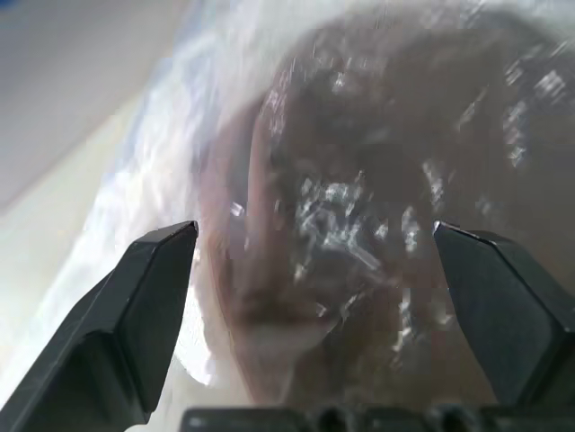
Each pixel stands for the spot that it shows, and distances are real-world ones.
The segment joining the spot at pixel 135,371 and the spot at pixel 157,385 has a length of 0.013 m.
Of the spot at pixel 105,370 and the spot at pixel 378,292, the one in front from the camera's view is the spot at pixel 105,370.
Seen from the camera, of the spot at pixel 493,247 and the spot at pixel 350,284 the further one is the spot at pixel 350,284.
